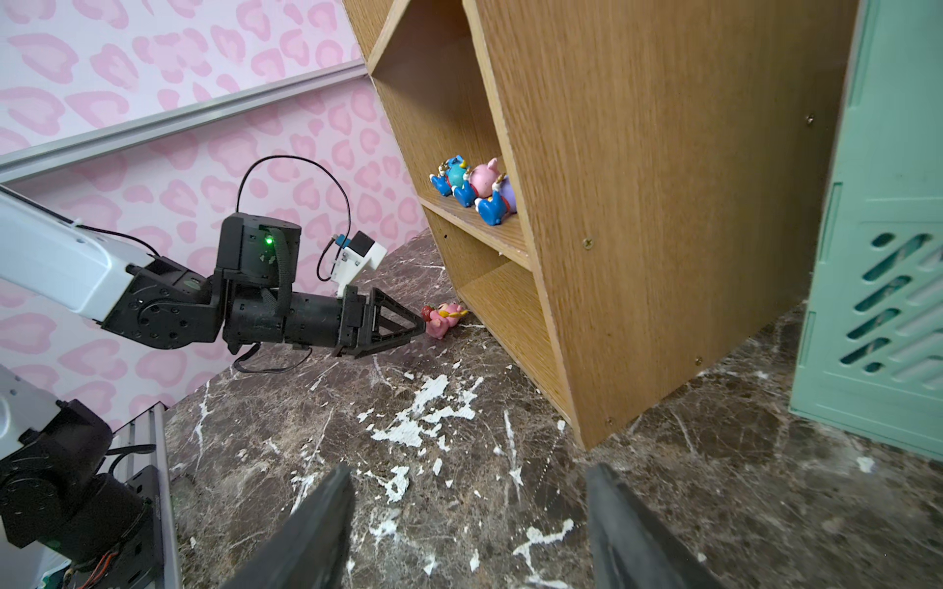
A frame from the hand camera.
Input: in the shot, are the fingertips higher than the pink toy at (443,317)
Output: No
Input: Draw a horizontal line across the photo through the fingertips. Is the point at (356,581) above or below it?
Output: Below
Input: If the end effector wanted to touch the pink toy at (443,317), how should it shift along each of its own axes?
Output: Left 3.8 cm; down 14.6 cm; forward 34.2 cm
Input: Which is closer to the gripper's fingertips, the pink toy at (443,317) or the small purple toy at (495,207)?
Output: The small purple toy
